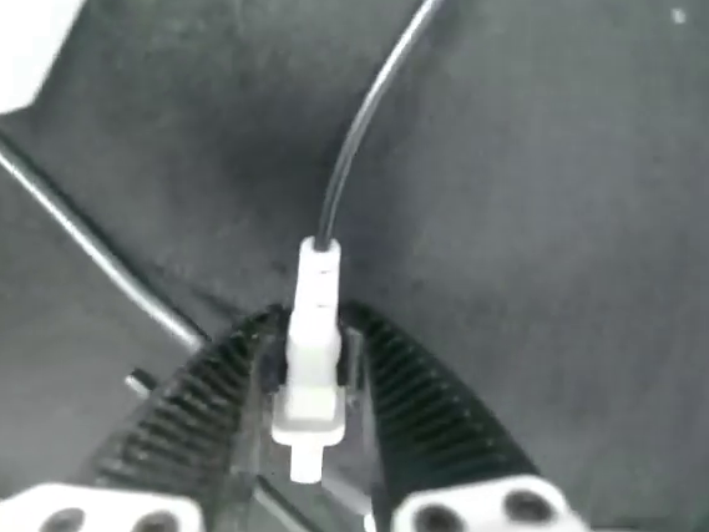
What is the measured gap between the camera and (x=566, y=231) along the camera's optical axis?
0.123 meters

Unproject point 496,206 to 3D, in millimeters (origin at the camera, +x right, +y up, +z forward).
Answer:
(30, 13, 121)

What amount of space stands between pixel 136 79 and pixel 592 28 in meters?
0.086

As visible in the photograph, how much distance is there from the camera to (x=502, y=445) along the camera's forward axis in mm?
90

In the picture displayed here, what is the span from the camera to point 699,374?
145mm

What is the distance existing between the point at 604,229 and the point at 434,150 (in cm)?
4.1

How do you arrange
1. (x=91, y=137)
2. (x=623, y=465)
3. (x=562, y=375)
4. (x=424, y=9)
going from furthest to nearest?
(x=623, y=465)
(x=562, y=375)
(x=91, y=137)
(x=424, y=9)

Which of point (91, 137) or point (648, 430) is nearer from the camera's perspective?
point (91, 137)

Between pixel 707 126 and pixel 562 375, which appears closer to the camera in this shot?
pixel 707 126

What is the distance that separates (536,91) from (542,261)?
0.132ft

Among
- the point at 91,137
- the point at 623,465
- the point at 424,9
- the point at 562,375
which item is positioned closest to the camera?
the point at 424,9

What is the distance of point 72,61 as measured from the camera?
111 mm

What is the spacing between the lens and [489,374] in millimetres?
154

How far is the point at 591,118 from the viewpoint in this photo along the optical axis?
10.7cm

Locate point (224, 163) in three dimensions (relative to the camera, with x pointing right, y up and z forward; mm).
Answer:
(-28, 22, 122)

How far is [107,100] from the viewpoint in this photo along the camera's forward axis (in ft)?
0.380

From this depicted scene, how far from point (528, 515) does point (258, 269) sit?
8.4 cm

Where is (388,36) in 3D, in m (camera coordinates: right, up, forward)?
(0.006, 0.041, 0.101)

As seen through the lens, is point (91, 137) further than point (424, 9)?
Yes

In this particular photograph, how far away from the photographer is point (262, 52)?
106mm

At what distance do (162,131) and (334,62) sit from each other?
4.1 centimetres

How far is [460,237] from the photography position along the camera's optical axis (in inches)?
5.00

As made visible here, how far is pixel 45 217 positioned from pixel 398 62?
0.094 metres
